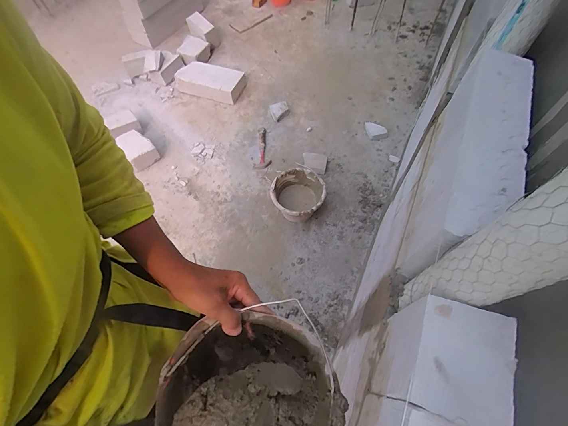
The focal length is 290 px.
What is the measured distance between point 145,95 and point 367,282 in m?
1.85

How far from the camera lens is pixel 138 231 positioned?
36.5cm

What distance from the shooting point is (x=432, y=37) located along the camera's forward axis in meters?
2.28

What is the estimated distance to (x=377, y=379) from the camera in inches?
17.84

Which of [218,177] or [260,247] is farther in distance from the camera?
[218,177]

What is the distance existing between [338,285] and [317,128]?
3.103ft

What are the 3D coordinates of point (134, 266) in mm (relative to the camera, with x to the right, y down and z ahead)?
(-213, 77, 415)

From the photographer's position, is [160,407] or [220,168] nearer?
[160,407]

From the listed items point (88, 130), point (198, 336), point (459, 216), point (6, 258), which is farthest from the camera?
point (459, 216)

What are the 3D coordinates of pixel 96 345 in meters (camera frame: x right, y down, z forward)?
(-0.197, 0.139, 0.304)

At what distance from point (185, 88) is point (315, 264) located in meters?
1.45

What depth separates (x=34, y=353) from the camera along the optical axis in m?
0.21

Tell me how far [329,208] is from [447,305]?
1.12 m

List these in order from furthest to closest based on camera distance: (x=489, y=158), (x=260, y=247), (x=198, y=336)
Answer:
(x=260, y=247) → (x=489, y=158) → (x=198, y=336)

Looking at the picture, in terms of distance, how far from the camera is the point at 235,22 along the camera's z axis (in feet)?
7.43

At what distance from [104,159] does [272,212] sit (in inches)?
44.88

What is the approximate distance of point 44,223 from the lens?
7.68 inches

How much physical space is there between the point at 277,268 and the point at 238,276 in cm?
92.8

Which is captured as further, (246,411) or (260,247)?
(260,247)

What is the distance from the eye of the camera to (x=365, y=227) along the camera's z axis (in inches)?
55.75

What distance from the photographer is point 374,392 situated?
1.452 ft

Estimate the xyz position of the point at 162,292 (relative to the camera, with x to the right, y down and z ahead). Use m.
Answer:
(-0.180, 0.117, 0.428)

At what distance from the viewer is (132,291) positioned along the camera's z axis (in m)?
0.37
